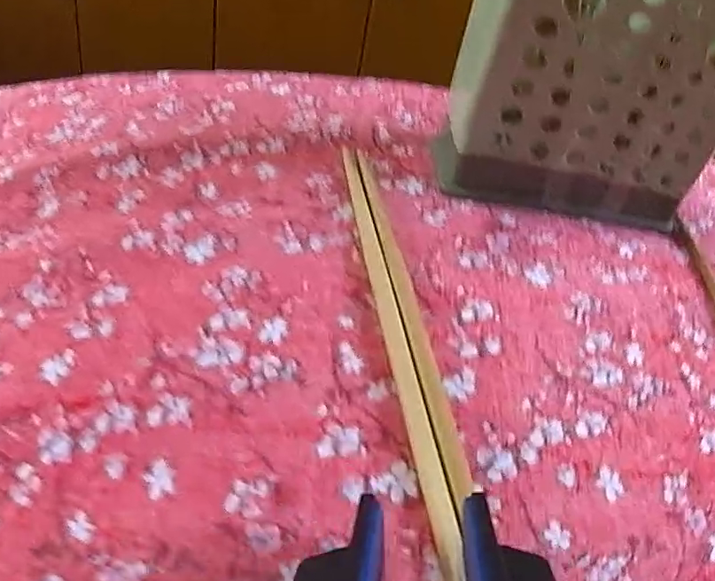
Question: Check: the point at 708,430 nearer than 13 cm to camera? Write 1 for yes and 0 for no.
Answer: 0

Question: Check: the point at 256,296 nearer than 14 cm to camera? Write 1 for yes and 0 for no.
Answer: 0

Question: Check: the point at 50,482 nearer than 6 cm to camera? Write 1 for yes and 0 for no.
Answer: 0

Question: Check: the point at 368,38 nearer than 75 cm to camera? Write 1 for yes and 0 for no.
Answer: 0

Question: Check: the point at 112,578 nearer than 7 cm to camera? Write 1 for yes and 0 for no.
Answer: 0

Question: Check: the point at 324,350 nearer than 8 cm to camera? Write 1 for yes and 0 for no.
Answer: 0

